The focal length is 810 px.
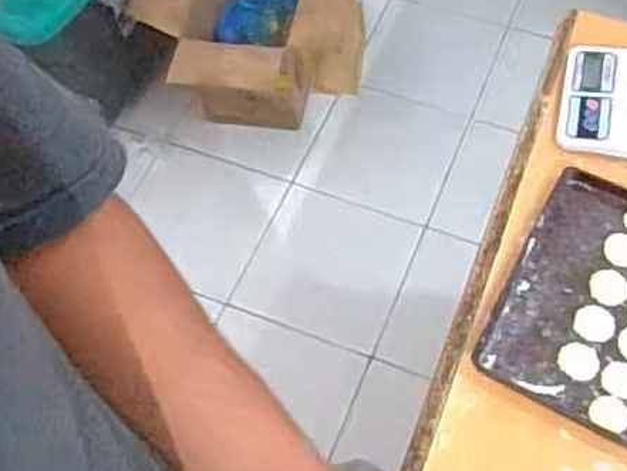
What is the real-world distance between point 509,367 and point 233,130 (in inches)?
46.37

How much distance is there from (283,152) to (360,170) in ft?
0.568

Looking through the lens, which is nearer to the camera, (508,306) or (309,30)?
(508,306)

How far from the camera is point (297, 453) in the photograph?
0.382 meters

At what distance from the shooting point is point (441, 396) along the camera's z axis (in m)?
0.712

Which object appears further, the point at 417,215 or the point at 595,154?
the point at 417,215

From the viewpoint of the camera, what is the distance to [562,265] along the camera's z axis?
76.2cm

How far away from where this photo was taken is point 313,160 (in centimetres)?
175.6

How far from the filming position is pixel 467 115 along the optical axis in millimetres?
1799

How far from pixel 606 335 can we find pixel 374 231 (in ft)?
3.263

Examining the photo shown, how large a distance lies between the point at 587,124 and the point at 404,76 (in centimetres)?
110.9

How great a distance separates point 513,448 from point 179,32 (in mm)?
1183

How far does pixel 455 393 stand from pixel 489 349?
0.049 meters

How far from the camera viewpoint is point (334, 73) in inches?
70.73

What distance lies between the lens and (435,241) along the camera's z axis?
1628 millimetres

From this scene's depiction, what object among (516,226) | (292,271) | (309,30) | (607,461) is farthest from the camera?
(292,271)

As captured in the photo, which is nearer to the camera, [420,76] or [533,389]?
[533,389]

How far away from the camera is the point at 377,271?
5.633ft

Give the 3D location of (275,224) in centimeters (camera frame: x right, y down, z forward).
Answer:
(-8.1, -2.6, 176.9)

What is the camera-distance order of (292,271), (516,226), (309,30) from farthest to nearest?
(292,271) → (309,30) → (516,226)

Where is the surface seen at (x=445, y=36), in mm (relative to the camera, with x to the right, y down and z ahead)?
(330, -497, 1968)

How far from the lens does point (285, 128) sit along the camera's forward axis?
1.772 meters

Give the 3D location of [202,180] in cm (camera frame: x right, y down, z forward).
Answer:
(-24.0, -12.3, 178.8)
